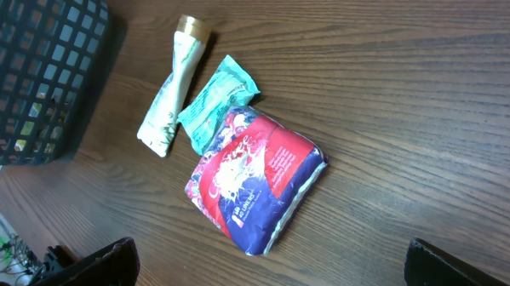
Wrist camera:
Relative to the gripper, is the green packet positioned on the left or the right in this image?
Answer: left
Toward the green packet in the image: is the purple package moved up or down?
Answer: up
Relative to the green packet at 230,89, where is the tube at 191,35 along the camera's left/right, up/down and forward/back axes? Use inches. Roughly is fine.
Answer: left by 2 inches / up by 4 inches / forward by 2 inches
